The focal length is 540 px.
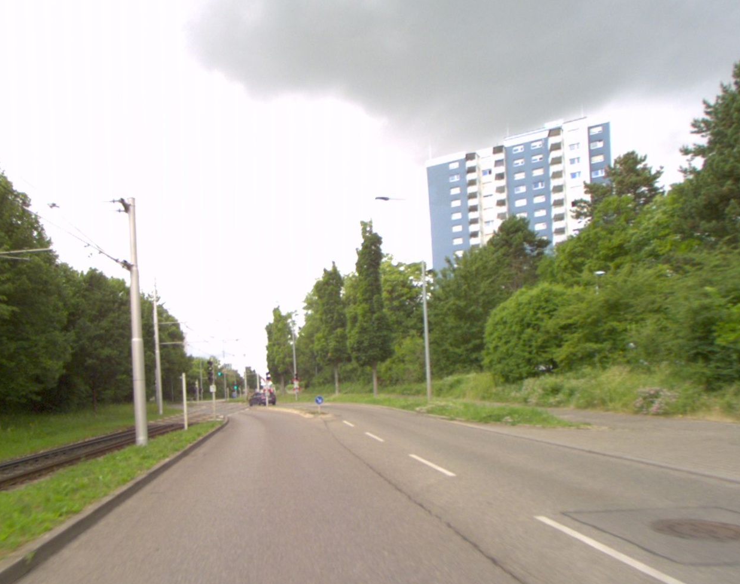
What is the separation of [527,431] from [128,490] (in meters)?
11.7

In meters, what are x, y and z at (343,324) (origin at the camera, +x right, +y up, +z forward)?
(-2.82, -2.99, 50.51)

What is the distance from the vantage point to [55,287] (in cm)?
2539

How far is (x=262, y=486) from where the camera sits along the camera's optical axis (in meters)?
8.76

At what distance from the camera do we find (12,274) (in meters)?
21.7

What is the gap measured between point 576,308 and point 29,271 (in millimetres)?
24281

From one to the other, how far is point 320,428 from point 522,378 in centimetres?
1357

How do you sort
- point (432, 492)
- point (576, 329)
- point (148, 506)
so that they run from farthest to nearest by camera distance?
point (576, 329), point (432, 492), point (148, 506)

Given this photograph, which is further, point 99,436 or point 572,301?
point 572,301

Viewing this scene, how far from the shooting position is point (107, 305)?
3398cm

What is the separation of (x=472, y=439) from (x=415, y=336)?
36799mm

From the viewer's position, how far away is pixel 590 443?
1336cm

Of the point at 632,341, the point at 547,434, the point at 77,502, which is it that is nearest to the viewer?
the point at 77,502

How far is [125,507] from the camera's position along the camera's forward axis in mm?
7199

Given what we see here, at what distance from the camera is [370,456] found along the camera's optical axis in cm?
1230

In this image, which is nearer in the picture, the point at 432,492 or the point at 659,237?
the point at 432,492

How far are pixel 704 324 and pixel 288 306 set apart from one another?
47.3m

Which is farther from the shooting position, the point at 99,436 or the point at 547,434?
the point at 99,436

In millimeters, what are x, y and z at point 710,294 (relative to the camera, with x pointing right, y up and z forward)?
(8931, -308, 17314)

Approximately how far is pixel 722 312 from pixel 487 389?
15.7 metres

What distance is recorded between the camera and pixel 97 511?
640 cm

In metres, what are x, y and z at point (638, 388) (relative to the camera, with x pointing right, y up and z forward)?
(8.97, -3.55, 20.86)

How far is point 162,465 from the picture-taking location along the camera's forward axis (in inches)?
426
